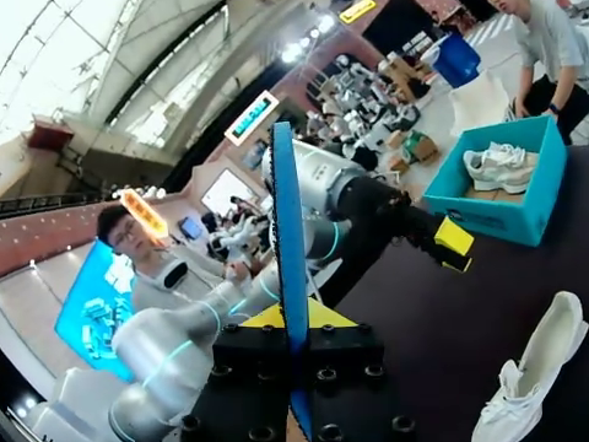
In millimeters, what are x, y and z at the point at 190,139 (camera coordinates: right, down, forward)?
(-3201, -2466, 7205)

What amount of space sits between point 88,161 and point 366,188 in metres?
6.350

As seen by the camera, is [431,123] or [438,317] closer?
[438,317]

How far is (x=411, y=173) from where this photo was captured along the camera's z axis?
9.641 ft

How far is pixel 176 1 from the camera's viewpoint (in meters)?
3.464

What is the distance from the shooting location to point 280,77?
6669mm

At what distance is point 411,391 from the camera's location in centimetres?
44.6

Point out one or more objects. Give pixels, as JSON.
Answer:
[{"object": "edge-on insole", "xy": [288, 259]}]

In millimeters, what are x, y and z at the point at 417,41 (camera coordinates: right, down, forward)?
(3123, -4501, 4809)

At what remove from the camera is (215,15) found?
4577 mm

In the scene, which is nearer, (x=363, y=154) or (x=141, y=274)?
(x=141, y=274)

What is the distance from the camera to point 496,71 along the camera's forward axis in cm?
235.6

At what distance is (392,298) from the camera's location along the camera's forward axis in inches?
29.10

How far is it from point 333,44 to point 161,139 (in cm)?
552.5

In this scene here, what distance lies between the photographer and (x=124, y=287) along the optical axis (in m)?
1.210

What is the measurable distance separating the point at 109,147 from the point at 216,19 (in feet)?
13.459

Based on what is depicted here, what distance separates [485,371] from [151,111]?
23.438 ft

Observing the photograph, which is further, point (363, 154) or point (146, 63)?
point (146, 63)
